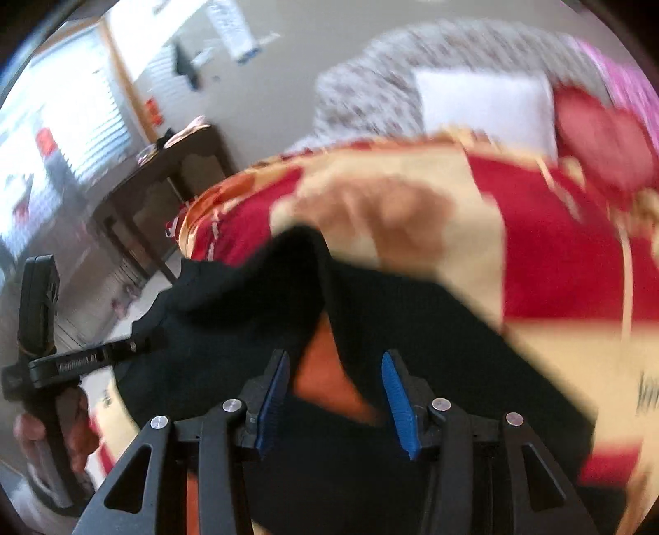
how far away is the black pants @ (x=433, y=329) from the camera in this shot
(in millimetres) 176 millimetres from the camera.
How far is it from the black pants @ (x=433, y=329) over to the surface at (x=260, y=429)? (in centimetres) The distance is about 14.6 centimetres.
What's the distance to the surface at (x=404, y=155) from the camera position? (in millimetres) Roughly 318 millimetres.
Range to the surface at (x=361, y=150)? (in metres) The surface at (x=361, y=150) sits about 0.376 metres away.
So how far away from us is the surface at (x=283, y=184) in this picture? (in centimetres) That's 36.6 centimetres.
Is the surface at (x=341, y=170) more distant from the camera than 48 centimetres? Nope.
